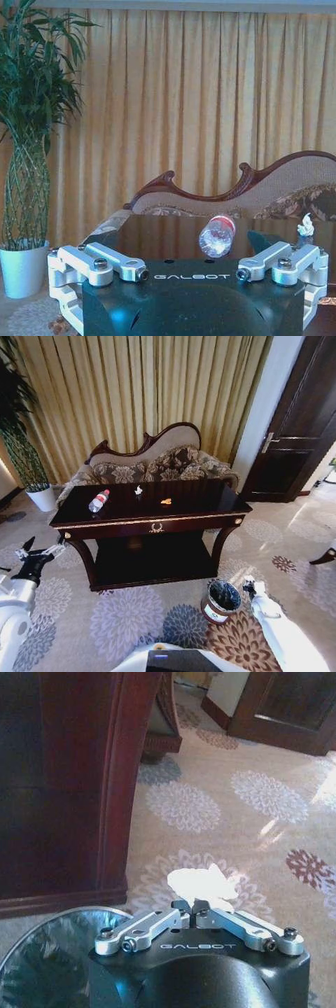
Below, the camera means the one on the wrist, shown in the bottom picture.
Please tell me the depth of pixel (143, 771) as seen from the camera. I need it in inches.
50.0 inches
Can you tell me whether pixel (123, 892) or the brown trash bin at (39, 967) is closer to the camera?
the brown trash bin at (39, 967)
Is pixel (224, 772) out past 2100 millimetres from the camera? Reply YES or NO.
NO
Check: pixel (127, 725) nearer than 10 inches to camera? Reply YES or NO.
NO
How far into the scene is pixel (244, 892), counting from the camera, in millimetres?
879 millimetres
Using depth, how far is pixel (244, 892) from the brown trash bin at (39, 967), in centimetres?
64.9 centimetres
